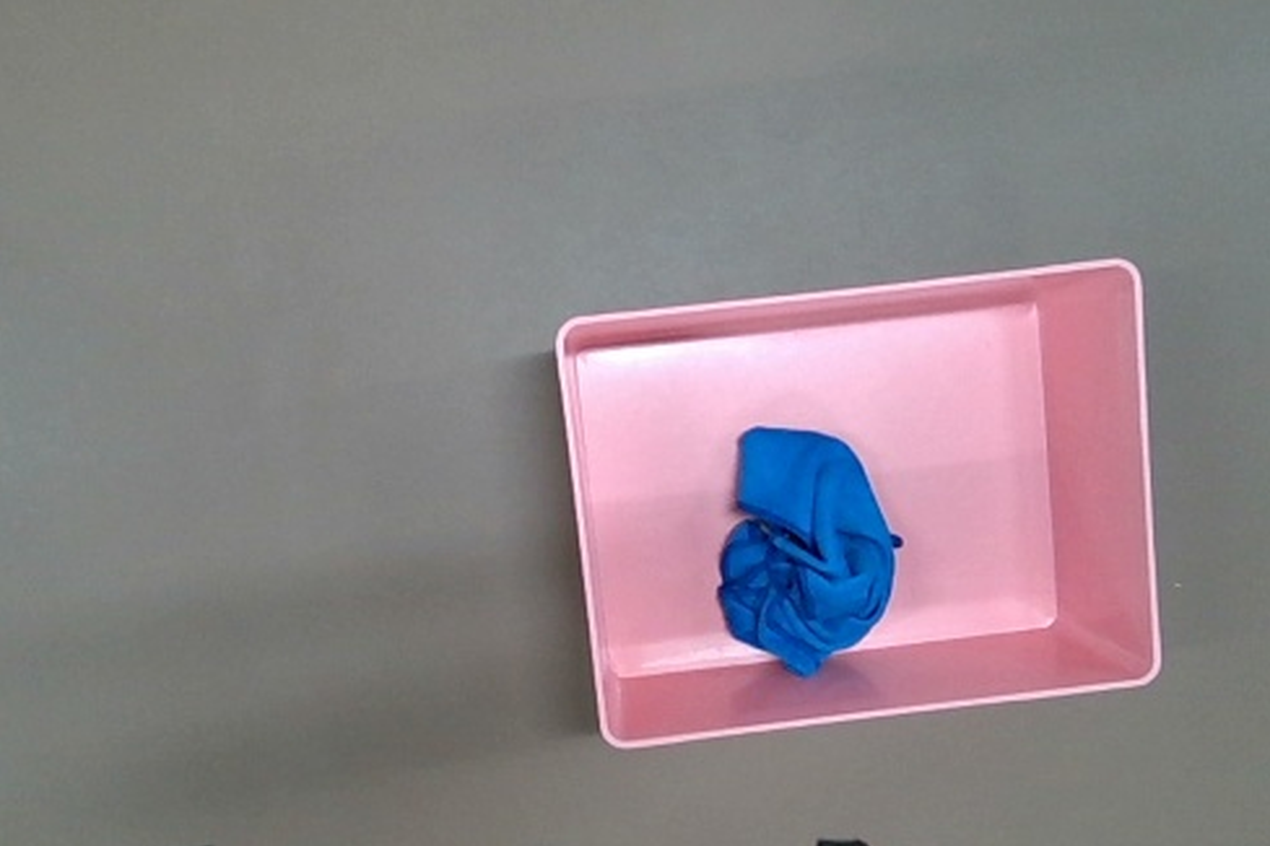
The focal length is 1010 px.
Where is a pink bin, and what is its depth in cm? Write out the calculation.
Pixel: (985, 395)
Edges: (580, 535), (1148, 472)
Size in the image = √((1148 - 580)² + (535 - 472)²) = 571 px
Actual size ≈ 33.6 cm
Depth = focal length · actual size / size in the image = 1010 · 33.6 / 571 = 59.4 cm
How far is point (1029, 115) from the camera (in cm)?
62.4
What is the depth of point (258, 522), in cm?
64.2
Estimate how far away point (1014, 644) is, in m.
0.643
